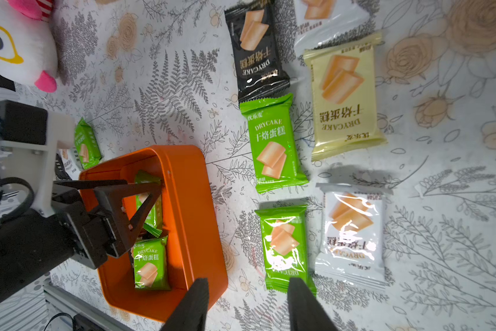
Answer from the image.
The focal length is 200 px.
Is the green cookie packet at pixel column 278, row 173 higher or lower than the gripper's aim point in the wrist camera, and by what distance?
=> 0.009m up
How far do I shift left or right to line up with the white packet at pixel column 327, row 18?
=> 0.058m right
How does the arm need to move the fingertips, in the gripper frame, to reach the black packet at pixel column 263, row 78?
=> 0.012m right, 0.082m up, 0.131m forward
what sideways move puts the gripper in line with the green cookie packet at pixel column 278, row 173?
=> 0.027m right
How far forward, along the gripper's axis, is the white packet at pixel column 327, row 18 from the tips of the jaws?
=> 0.118m
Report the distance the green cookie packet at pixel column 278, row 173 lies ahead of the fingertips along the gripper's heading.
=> 0.103m
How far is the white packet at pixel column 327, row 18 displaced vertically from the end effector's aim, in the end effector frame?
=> 0.120m up
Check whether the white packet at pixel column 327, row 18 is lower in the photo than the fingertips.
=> no
